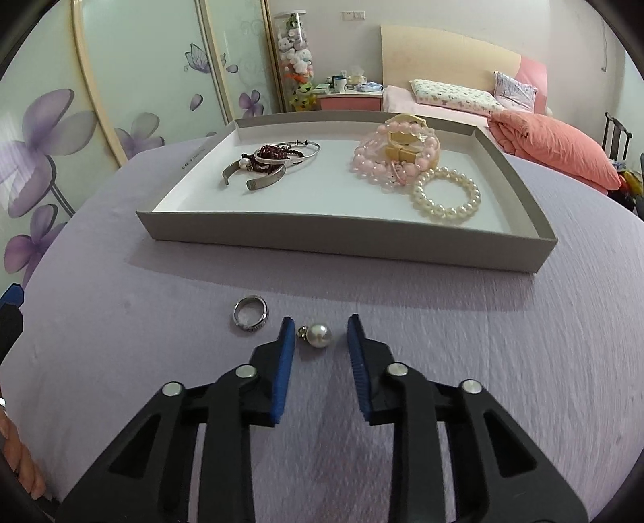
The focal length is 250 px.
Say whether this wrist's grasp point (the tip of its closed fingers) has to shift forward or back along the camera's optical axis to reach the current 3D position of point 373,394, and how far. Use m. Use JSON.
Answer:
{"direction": "back", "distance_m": 0.059}

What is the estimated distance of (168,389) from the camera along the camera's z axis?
62 mm

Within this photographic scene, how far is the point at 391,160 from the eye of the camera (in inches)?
8.77

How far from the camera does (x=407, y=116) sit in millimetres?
227

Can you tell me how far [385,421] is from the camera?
0.065 metres

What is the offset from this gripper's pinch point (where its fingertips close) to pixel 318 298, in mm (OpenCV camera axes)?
(-3, -15, 15)

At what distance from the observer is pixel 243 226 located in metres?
0.155

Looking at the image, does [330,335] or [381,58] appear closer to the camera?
[330,335]

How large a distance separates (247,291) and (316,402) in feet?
0.262

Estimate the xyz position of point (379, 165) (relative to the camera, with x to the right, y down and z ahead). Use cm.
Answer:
(5.3, -8.7, 20.9)

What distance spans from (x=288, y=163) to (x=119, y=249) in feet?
0.664

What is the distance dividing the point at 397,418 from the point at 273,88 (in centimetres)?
225.7

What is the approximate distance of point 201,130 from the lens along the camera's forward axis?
3.550ft

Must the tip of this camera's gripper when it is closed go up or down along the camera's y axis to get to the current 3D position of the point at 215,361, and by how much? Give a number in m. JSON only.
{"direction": "down", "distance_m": 0.019}

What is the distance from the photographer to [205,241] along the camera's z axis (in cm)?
18.0

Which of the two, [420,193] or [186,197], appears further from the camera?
[186,197]

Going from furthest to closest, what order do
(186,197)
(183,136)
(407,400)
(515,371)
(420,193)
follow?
(183,136), (186,197), (420,193), (515,371), (407,400)

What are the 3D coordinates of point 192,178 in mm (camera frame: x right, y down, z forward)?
(-142, -92, 238)

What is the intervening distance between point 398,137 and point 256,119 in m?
0.195

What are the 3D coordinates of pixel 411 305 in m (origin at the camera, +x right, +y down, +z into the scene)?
(0.052, 0.025, 0.134)

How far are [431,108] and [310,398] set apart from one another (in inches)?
65.78

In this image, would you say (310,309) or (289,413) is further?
(310,309)

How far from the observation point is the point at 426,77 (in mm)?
1410

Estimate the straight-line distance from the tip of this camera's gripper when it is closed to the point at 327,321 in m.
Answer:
0.006

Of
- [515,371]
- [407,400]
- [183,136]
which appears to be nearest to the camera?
[407,400]

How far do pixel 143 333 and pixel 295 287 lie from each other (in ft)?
0.377

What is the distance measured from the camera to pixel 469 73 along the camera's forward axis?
4.123ft
